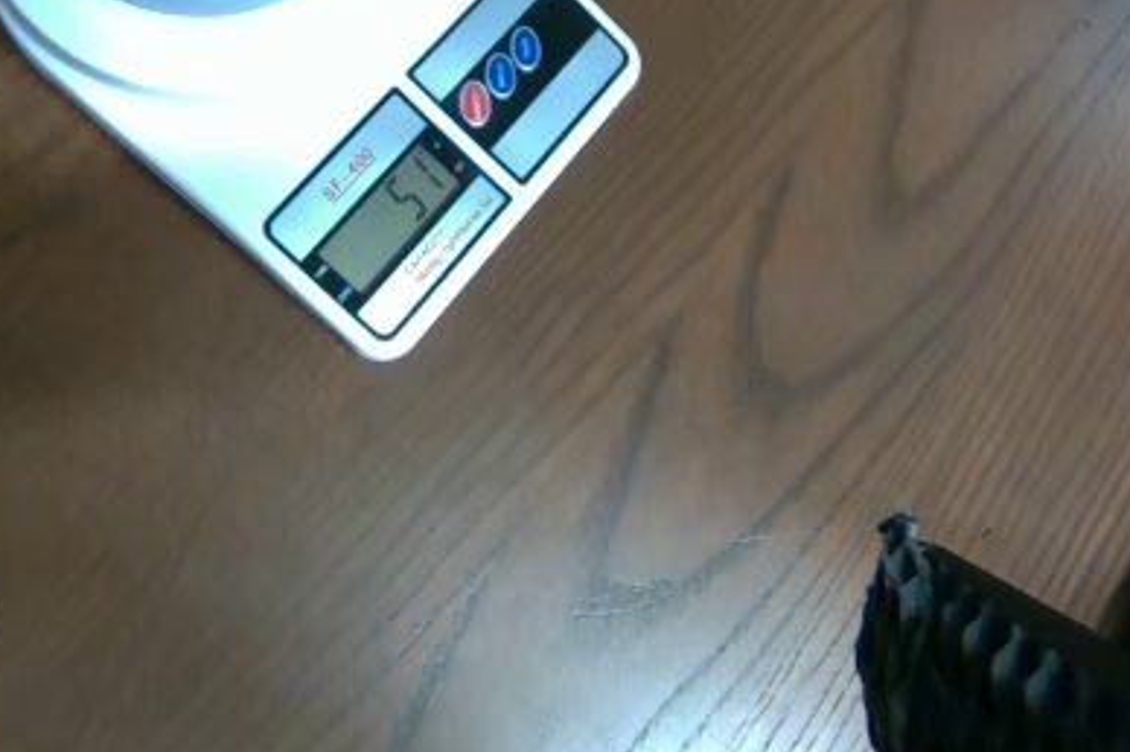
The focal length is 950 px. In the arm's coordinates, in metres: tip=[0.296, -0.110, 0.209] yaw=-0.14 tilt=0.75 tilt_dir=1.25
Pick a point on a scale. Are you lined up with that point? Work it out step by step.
Scale: pixel (368, 115)
Spot straight below the gripper: (309, 547)
Gap right in the picture ≈ 0.013 m
Gap up in the picture ≈ 0.138 m
Picture right, in the arm's axes = (cos(yaw), sin(yaw)) = (cos(-0.14), sin(-0.14)) = (0.990, -0.140)
Picture up, in the arm's axes = (-sin(yaw), cos(yaw)) = (0.140, 0.990)
Move = gap right * picture right + gap up * picture up = 0.013 * (0.990, -0.140) + 0.138 * (0.140, 0.990) = (0.032, 0.135) m
New position = tip + move = (0.296, -0.110) + (0.032, 0.135) = (0.328, 0.025) m
Distance to move = sqrt(0.032^2 + 0.135^2) = 0.139 m
Lined up (within 0.02 m)? 0.139 >= 0.02, so no
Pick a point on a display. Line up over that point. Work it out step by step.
Display: pixel (412, 196)
Spot straight below the gripper: (309, 547)
Gap right in the picture ≈ 0.029 m
Gap up in the picture ≈ 0.112 m
Picture right, in the arm's axes = (cos(yaw), sin(yaw)) = (cos(-0.14), sin(-0.14)) = (0.990, -0.140)
Picture up, in the arm's axes = (-sin(yaw), cos(yaw)) = (0.140, 0.990)
Move = gap right * picture right + gap up * picture up = 0.029 * (0.990, -0.140) + 0.112 * (0.140, 0.990) = (0.044, 0.107) m
New position = tip + move = (0.296, -0.110) + (0.044, 0.107) = (0.340, -0.003) m
Distance to move = sqrt(0.044^2 + 0.107^2) = 0.116 m
Lined up to begin with (within 0.02 m)? 0.116 >= 0.02, so no
